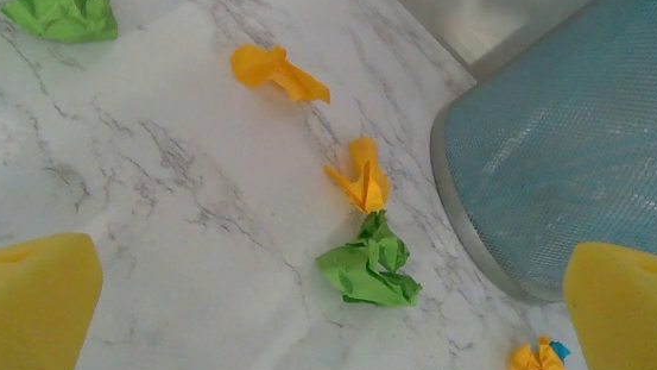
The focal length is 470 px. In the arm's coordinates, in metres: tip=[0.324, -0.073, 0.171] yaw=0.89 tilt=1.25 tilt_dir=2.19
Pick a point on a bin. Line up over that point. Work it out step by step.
Bin: at (592, 156)
Spot straight below the gripper: (95, 359)
Gap right in the image ~ 0.239 m
Gap up in the image ~ 0.132 m
Image right, in the arm's axes = (cos(yaw), sin(yaw)) = (cos(0.89), sin(0.89)) = (0.629, 0.777)
Image up, in the arm's axes = (-sin(yaw), cos(yaw)) = (-0.777, 0.629)
Move = gap right * image right + gap up * image up = 0.239 * (0.629, 0.777) + 0.132 * (-0.777, 0.629) = (0.048, 0.269) m
New position = tip + move = (0.324, -0.073) + (0.048, 0.269) = (0.372, 0.196) m
Length of the move = sqrt(0.048**2 + 0.269**2) = 0.273 m
Lined up to begin with (within 0.02 m)? 0.273 >= 0.02, so no
